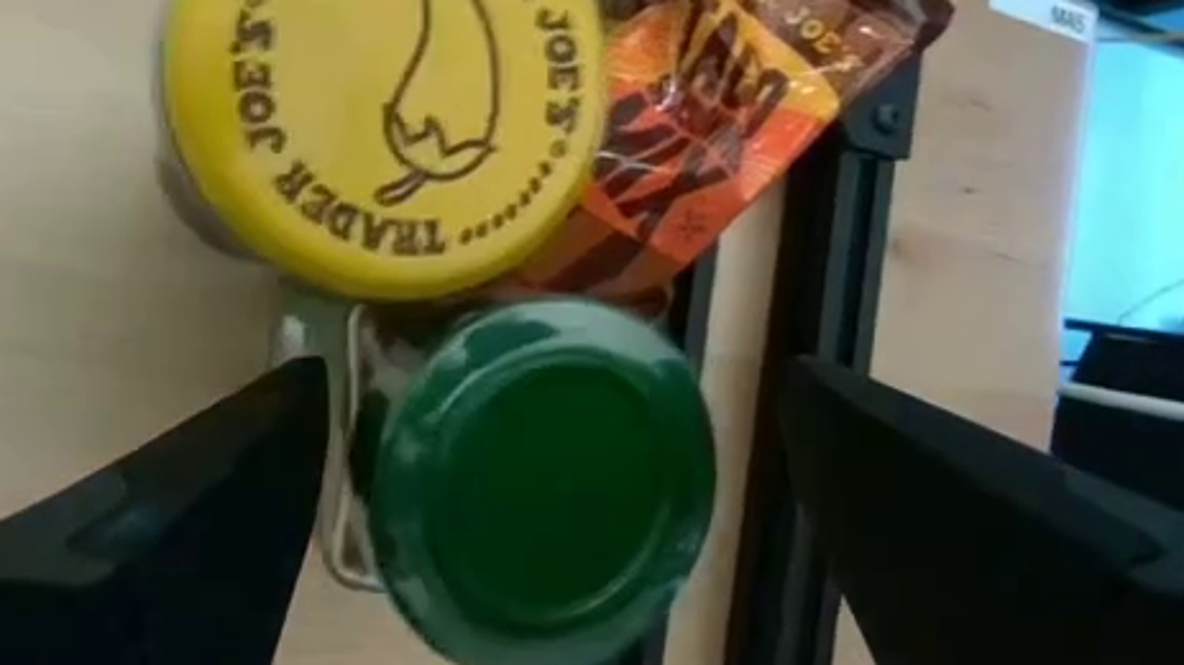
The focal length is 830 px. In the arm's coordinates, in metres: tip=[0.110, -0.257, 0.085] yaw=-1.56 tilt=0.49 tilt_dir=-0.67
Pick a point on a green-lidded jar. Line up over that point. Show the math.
Green-lidded jar: pixel (543, 477)
Where the gripper would land: (561, 390)
Gap right in the image ≈ -0.007 m
Gap up in the image ≈ -0.008 m
Image right, in the arm's axes = (cos(yaw), sin(yaw)) = (cos(-1.56), sin(-1.56)) = (0.011, -1.000)
Image up, in the arm's axes = (-sin(yaw), cos(yaw)) = (1.000, 0.011)
Move = gap right × image right + gap up × image up = -0.007 × (0.011, -1.000) + (-0.008) × (1.000, 0.011) = (-0.008, 0.007) m
Goal = tip + move = (0.110, -0.257) + (-0.008, 0.007) = (0.102, -0.250) m
Distance to move = √((-0.008)² + 0.007²) = 0.011 m
Lined up to begin with (within 0.02 m)? 0.011 < 0.02, so yes
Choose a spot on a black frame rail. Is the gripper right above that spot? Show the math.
Black frame rail: pixel (824, 308)
Where the gripper would land: (561, 390)
Gap right in the image ≈ 0.113 m
Gap up in the image ≈ 0.005 m
Image right, in the arm's axes = (cos(yaw), sin(yaw)) = (cos(-1.56), sin(-1.56)) = (0.011, -1.000)
Image up, in the arm's axes = (-sin(yaw), cos(yaw)) = (1.000, 0.011)
Move = gap right × image right + gap up × image up = 0.113 × (0.011, -1.000) + 0.005 × (1.000, 0.011) = (0.006, -0.113) m
Goal = tip + move = (0.110, -0.257) + (0.006, -0.113) = (0.116, -0.370) m
Distance to move = √(0.006² + (-0.113)²) = 0.113 m
Lined up (within 0.02 m)? 0.113 ≥ 0.02, so no
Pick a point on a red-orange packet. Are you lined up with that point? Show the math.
Red-orange packet: pixel (742, 39)
Where the gripper would land: (561, 390)
Gap right in the image ≈ 0.070 m
Gap up in the image ≈ 0.067 m
Image right, in the arm's axes = (cos(yaw), sin(yaw)) = (cos(-1.56), sin(-1.56)) = (0.011, -1.000)
Image up, in the arm's axes = (-sin(yaw), cos(yaw)) = (1.000, 0.011)
Move = gap right × image right + gap up × image up = 0.070 × (0.011, -1.000) + 0.067 × (1.000, 0.011) = (0.068, -0.069) m
Goal = tip + move = (0.110, -0.257) + (0.068, -0.069) = (0.178, -0.326) m
Distance to move = √(0.068² + (-0.069)²) = 0.097 m
Lined up (within 0.02 m)? 0.097 ≥ 0.02, so no
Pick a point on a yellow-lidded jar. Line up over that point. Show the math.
Yellow-lidded jar: pixel (382, 62)
Where the gripper would land: (561, 390)
Gap right in the image ≈ -0.028 m
Gap up in the image ≈ 0.038 m
Image right, in the arm's axes = (cos(yaw), sin(yaw)) = (cos(-1.56), sin(-1.56)) = (0.011, -1.000)
Image up, in the arm's axes = (-sin(yaw), cos(yaw)) = (1.000, 0.011)
Move = gap right × image right + gap up × image up = -0.028 × (0.011, -1.000) + 0.038 × (1.000, 0.011) = (0.038, 0.028) m
Goal = tip + move = (0.110, -0.257) + (0.038, 0.028) = (0.148, -0.229) m
Distance to move = √(0.038² + 0.028²) = 0.047 m
Lined up to begin with (within 0.02 m)? 0.047 ≥ 0.02, so no
